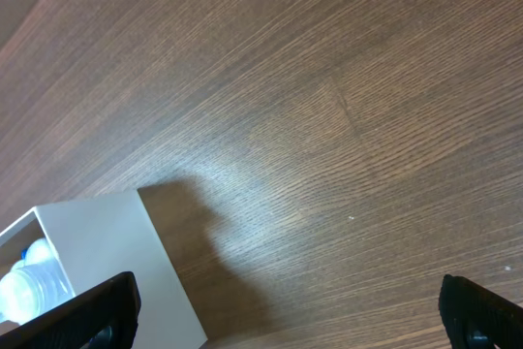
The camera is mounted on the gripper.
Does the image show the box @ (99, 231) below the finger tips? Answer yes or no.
No.
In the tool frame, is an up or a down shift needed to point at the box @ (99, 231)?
Move down.
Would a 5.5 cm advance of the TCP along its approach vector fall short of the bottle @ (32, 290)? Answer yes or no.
yes
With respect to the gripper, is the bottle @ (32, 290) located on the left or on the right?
Pretty sure it's left.
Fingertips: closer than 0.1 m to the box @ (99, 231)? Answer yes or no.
no
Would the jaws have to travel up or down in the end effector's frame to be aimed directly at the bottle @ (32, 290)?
It's down.
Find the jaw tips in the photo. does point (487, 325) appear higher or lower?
In the photo, point (487, 325) appears lower than the jaw tips.
